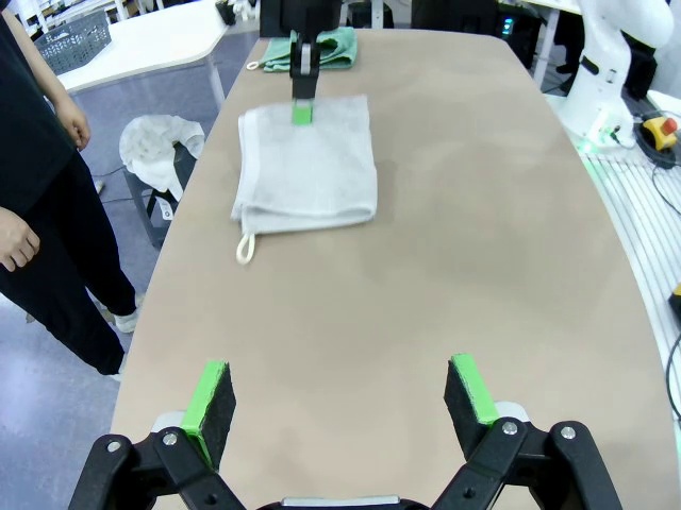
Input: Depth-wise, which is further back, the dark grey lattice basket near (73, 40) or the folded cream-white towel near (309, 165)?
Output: That's the dark grey lattice basket.
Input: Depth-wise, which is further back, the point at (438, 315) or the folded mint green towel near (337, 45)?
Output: That's the folded mint green towel near (337, 45).
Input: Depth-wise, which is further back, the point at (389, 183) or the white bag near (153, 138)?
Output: That's the white bag near (153, 138).
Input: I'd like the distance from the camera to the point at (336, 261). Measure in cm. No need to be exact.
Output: The camera is 42cm from the point at (336, 261).
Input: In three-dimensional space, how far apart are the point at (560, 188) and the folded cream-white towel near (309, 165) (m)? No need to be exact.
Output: Best guess: 0.35m.
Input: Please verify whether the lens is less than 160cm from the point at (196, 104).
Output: no
